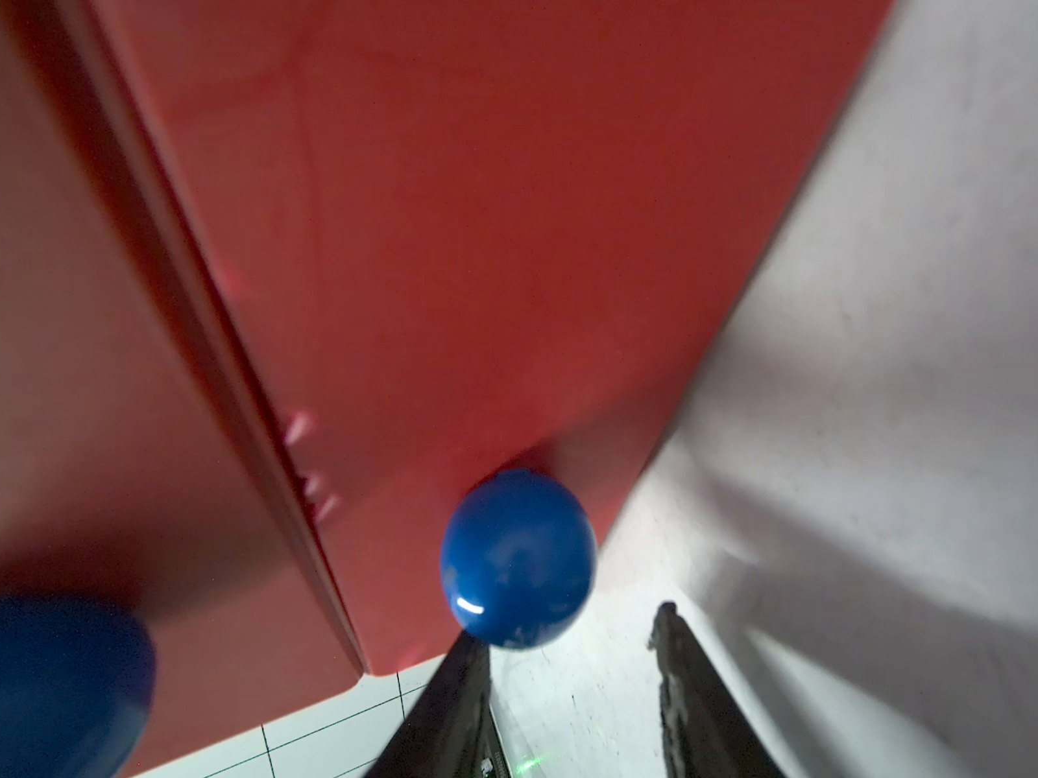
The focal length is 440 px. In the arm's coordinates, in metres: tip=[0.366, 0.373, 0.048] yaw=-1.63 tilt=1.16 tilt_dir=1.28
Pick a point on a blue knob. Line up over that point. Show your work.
Blue knob: pixel (517, 559)
Where the gripper would land: (655, 611)
Offset right in the picture ≈ 0.007 m (measured parallel to the ground, though from here the point appears left of the landing spot)
Offset up in the picture ≈ 0.026 m
Picture right, in the arm's axes = (cos(yaw), sin(yaw)) = (cos(-1.63), sin(-1.63)) = (-0.059, -0.998)
Picture up, in the arm's axes = (-sin(yaw), cos(yaw)) = (0.998, -0.059)
Move = offset right × picture right + offset up × picture up = 0.007 × (-0.059, -0.998) + 0.026 × (0.998, -0.059) = (0.026, -0.009) m
Target = tip + move = (0.366, 0.373) + (0.026, -0.009) = (0.392, 0.364) m
Distance to move = √(0.026² + (-0.009)²) = 0.028 m
Lined up before moving (within 0.02 m)? 0.028 ≥ 0.02, so no
